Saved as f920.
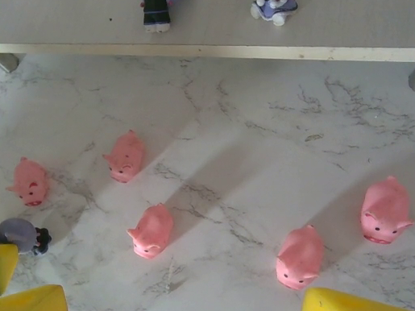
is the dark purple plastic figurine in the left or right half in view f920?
left
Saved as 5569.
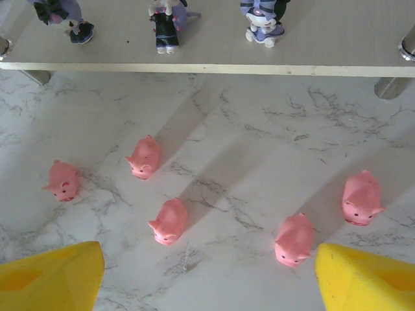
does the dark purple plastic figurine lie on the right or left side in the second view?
left
